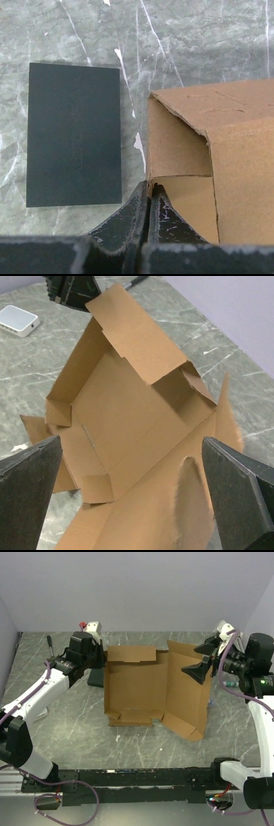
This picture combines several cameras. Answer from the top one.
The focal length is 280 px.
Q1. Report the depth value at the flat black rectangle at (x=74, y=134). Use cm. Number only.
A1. 31

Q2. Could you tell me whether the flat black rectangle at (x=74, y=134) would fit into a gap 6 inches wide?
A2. Yep

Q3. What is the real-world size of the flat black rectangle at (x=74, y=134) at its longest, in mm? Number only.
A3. 157

